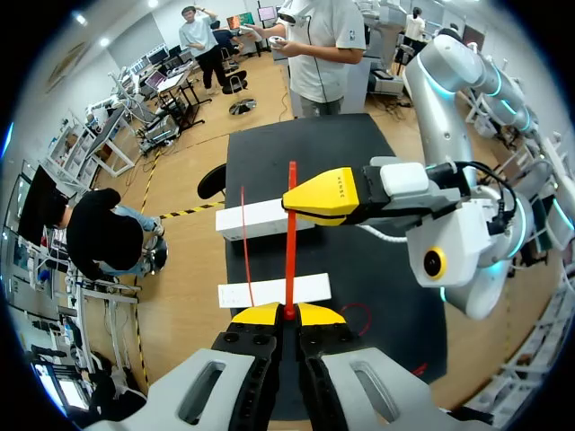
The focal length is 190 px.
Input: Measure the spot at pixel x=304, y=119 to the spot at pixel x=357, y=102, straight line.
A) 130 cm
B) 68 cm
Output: A
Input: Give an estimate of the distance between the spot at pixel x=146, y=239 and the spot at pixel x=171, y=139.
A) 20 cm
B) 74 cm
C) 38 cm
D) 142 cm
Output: D
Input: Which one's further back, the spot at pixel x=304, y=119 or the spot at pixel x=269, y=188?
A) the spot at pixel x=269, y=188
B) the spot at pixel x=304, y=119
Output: B
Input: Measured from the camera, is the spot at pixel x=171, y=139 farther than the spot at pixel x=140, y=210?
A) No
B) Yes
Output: B
